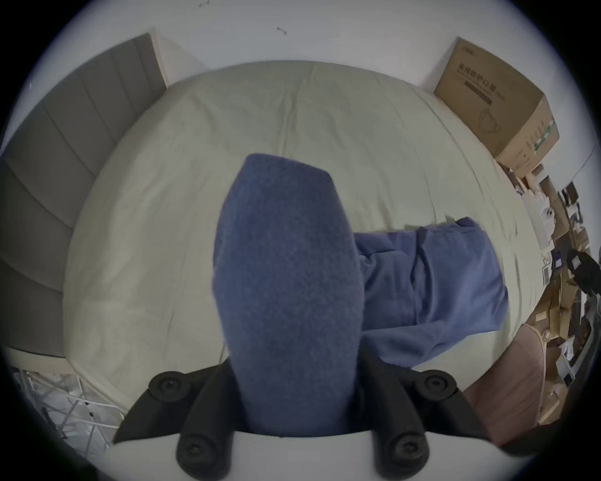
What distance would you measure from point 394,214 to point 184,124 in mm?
506

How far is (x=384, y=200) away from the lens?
0.728 ft

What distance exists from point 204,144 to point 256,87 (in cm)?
28.4

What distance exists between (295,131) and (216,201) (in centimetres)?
18.3

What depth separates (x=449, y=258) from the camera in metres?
0.187

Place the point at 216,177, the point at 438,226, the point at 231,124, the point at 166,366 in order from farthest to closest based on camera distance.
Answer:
1. the point at 231,124
2. the point at 216,177
3. the point at 438,226
4. the point at 166,366

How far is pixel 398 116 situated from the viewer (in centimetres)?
32.0

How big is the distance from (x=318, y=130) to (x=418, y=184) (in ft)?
0.639

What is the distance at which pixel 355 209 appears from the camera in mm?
217

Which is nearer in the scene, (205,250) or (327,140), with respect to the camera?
(205,250)

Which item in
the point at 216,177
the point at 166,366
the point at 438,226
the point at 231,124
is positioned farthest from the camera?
the point at 231,124

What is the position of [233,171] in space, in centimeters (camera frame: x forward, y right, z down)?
(24.5, -10.2, -10.6)

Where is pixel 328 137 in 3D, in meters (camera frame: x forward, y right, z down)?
(0.271, 0.048, -0.178)

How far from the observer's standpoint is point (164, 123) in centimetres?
34.9

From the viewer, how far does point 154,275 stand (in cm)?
19.1

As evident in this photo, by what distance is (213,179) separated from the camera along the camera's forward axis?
0.793 ft

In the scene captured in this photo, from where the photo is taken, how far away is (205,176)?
24.6 cm

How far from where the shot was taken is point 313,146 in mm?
262

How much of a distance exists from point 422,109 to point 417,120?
12.7 centimetres

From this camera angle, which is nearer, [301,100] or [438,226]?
[438,226]

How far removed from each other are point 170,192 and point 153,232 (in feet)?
0.241

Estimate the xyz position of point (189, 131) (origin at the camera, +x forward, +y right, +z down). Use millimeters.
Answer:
(307, -258, -255)

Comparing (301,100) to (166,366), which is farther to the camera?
(301,100)
